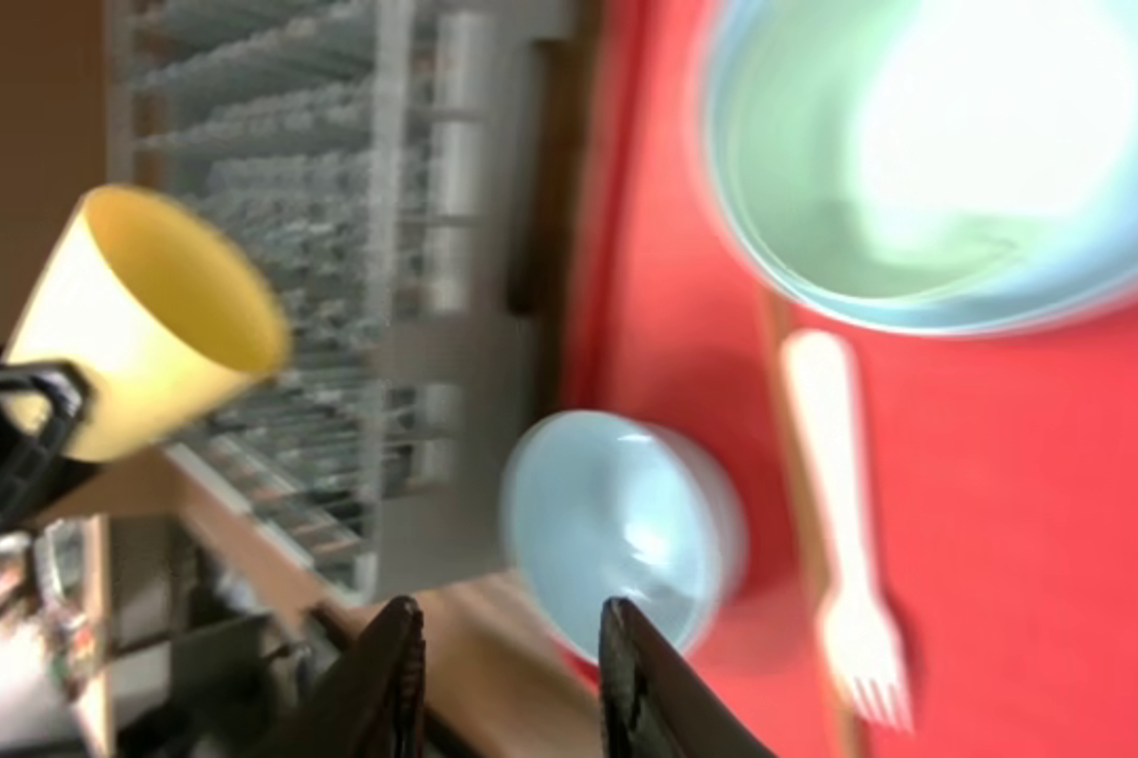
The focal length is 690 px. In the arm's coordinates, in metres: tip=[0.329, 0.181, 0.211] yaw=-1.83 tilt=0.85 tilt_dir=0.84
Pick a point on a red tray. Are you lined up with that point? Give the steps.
Red tray: pixel (1029, 428)
Going straight down, the gripper lands at: (937, 440)
Offset right in the image ≈ 0.027 m
Offset up in the image ≈ 0.007 m
Image right, in the arm's axes = (cos(yaw), sin(yaw)) = (cos(-1.83), sin(-1.83)) = (-0.256, -0.967)
Image up, in the arm's axes = (-sin(yaw), cos(yaw)) = (0.967, -0.256)
Move = offset right × image right + offset up × image up = 0.027 × (-0.256, -0.967) + 0.007 × (0.967, -0.256) = (0.000, -0.028) m
Goal = tip + move = (0.329, 0.181) + (0.000, -0.028) = (0.329, 0.153) m
Distance to move = √(0.000² + (-0.028)²) = 0.028 m
Lined up (within 0.02 m)? 0.028 ≥ 0.02, so no
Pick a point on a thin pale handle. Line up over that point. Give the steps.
Thin pale handle: pixel (818, 356)
Going straight down, the gripper lands at: (937, 440)
Offset right in the image ≈ -0.042 m
Offset up in the image ≈ 0.028 m
Image right, in the arm's axes = (cos(yaw), sin(yaw)) = (cos(-1.83), sin(-1.83)) = (-0.256, -0.967)
Image up, in the arm's axes = (-sin(yaw), cos(yaw)) = (0.967, -0.256)
Move = offset right × image right + offset up × image up = -0.042 × (-0.256, -0.967) + 0.028 × (0.967, -0.256) = (0.038, 0.033) m
Goal = tip + move = (0.329, 0.181) + (0.038, 0.033) = (0.367, 0.214) m
Distance to move = √(0.038² + 0.033²) = 0.050 m
Lined up before moving (within 0.02 m)? 0.050 ≥ 0.02, so no
